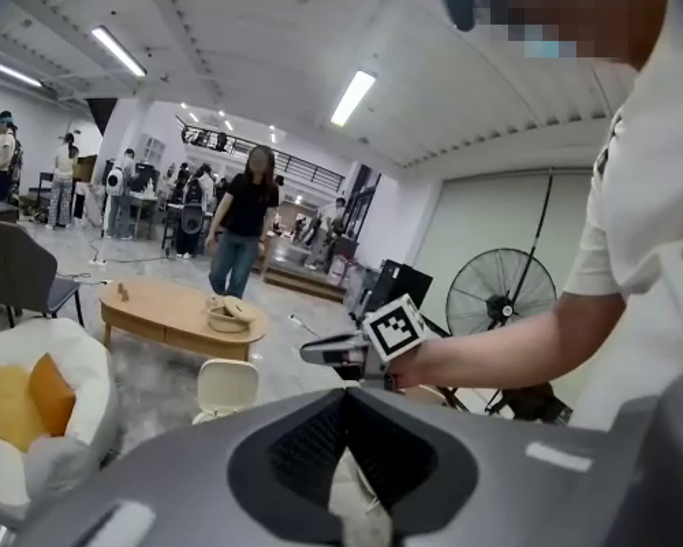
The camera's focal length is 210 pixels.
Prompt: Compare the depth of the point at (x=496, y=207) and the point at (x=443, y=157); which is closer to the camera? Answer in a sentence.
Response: Looking at the point at (x=496, y=207) and the point at (x=443, y=157), what sits nearer the lens is the point at (x=496, y=207).

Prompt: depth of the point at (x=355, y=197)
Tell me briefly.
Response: The camera depth at the point at (x=355, y=197) is 5.75 m.

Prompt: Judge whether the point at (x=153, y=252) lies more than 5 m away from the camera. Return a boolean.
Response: false

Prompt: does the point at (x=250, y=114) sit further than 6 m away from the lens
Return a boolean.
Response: false

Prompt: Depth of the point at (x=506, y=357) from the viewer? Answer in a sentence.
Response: From the viewpoint of this photo, the point at (x=506, y=357) is 0.23 m away.

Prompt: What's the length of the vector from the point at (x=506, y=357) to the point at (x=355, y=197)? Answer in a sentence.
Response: Going straight from the point at (x=506, y=357) to the point at (x=355, y=197) covers 5.97 m.

